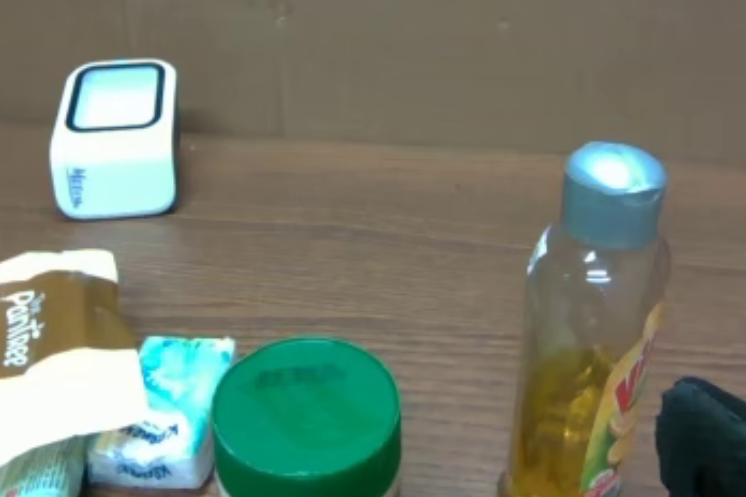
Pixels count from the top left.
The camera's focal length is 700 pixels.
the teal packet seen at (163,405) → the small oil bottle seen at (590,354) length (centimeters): 19.1
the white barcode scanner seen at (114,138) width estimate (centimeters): 9.1
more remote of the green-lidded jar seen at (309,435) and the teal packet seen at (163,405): teal packet
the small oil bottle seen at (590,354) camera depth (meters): 0.229
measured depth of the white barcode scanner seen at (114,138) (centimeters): 51.0
